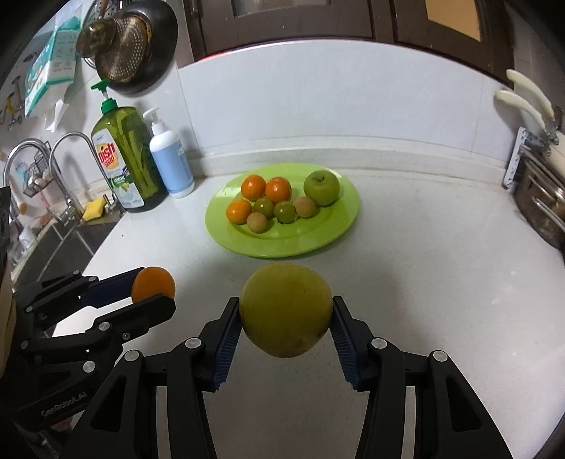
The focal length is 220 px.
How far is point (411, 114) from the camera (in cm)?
29.8
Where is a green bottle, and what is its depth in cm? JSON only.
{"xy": [120, 134], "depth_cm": 26.5}
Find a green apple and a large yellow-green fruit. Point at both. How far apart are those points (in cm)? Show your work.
Green apple: pixel (320, 185), depth: about 27.4 cm
Large yellow-green fruit: pixel (285, 302), depth: about 9.4 cm
Offset across the image: about 11.1 cm
Depth offset = 27.4 - 9.4 = 18.0 cm
Distance = sqrt(offset across the image^2 + depth offset^2) = sqrt(11.1^2 + 18.0^2) = 21.1 cm
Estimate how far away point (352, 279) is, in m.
0.221
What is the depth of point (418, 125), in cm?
30.9
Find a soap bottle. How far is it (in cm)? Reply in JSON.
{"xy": [165, 145], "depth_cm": 31.1}
